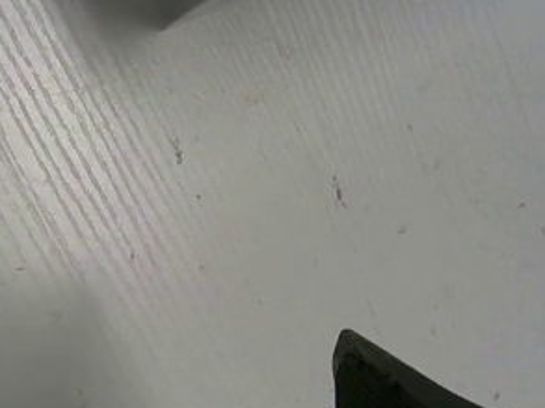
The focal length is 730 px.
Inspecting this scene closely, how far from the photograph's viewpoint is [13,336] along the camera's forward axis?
210 millimetres

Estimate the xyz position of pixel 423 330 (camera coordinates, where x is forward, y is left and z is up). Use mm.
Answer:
(283, -56, -48)

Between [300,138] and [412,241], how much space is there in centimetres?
6.0

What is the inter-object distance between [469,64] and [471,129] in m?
0.02

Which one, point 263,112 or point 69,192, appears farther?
point 263,112

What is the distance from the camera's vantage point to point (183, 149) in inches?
9.31

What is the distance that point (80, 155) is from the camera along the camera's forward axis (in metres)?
0.22

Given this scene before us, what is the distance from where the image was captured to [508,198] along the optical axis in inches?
11.87

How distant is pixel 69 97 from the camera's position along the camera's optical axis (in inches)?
8.61

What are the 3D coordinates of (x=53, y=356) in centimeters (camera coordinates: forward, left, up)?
(21.6, 6.8, -4.7)

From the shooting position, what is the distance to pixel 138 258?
22.9 centimetres

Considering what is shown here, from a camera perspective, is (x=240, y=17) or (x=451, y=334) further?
(x=451, y=334)

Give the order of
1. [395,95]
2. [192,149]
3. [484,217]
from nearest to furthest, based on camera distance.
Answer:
1. [192,149]
2. [395,95]
3. [484,217]

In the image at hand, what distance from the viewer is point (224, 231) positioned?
243 mm

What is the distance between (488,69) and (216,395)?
16.1 centimetres

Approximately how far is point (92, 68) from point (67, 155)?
2.8 centimetres

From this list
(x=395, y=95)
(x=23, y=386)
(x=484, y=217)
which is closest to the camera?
(x=23, y=386)

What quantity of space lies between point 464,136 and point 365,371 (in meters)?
0.18

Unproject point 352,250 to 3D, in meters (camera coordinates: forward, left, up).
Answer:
(0.267, -0.028, -0.017)

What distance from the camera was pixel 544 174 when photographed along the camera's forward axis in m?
0.31

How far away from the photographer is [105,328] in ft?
0.73

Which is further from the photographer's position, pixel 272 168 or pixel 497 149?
pixel 497 149

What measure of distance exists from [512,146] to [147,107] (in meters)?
0.15
